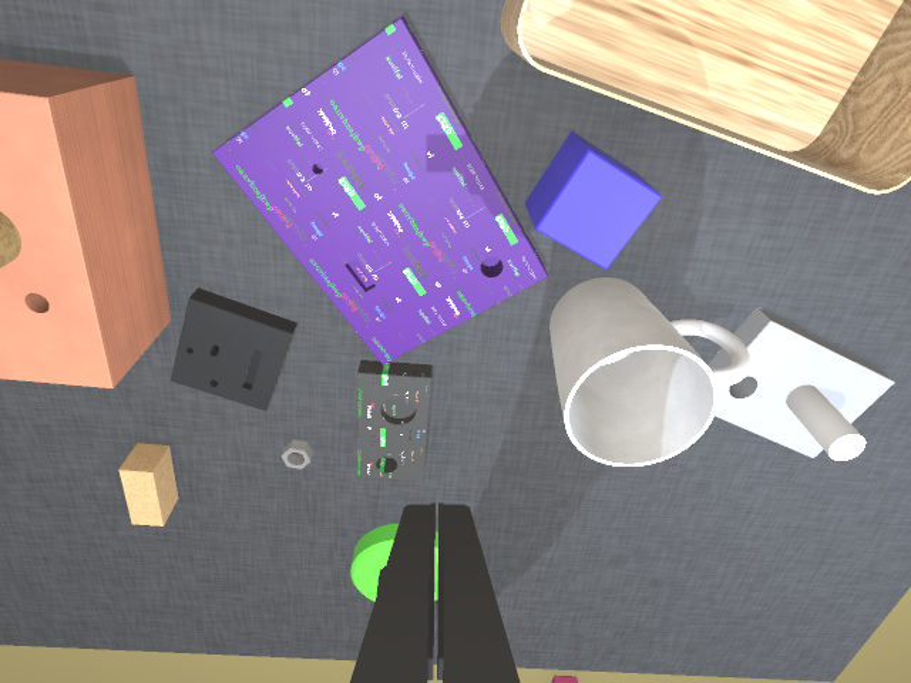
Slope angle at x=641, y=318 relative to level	86°
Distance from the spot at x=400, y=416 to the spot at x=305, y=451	8.0 centimetres
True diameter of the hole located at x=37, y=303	1.1 centimetres
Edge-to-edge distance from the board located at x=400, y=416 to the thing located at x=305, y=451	3.6 centimetres
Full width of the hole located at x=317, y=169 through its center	0.6 centimetres
